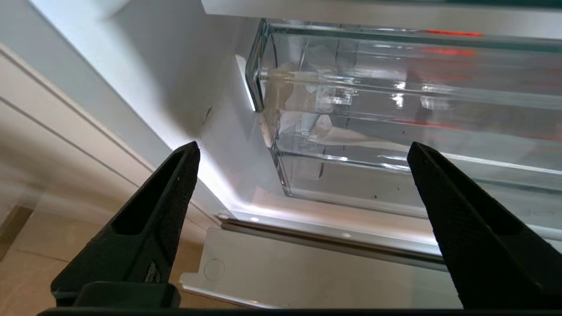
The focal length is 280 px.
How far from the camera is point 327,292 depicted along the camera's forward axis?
268mm

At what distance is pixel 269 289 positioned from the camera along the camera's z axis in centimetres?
27.3

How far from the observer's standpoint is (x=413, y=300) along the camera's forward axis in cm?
26.1

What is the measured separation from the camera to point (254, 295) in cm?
27.2

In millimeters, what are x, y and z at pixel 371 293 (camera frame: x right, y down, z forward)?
(84, 127, 264)

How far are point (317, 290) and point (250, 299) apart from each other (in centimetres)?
6.4

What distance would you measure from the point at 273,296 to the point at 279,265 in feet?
0.094

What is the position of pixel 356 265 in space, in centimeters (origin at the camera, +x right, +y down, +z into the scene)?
(7.4, 10.5, 27.7)

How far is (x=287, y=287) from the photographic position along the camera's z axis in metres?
0.272

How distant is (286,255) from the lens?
0.936 feet

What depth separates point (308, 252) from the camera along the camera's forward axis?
28.6 centimetres

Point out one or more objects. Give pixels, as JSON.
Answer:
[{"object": "deeper clear bin", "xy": [394, 131]}]

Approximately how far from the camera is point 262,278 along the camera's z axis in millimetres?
278
